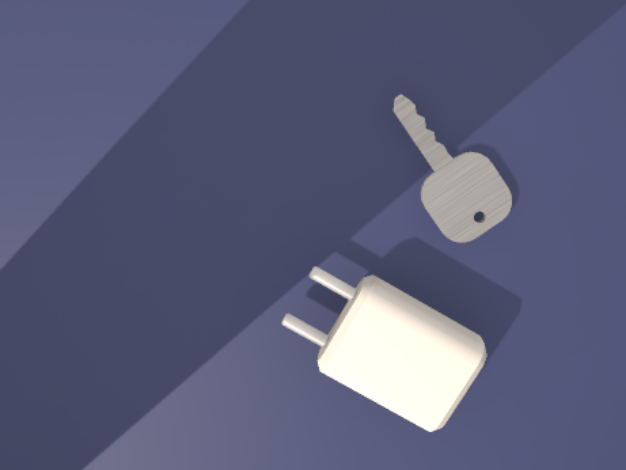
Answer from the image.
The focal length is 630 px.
Find the distance between the plug at pixel column 395, row 351 and the camera. (Unit: centimeters)
=> 20.4 centimetres
what's the real distance pixel column 190, row 322 to the key at pixel column 455, row 182
(Unit: centimeters)
=> 10.5 centimetres
Judging from the image, how far is pixel column 499, row 38 from the plug at pixel column 395, row 351, in centimeters?
=> 10.8 centimetres
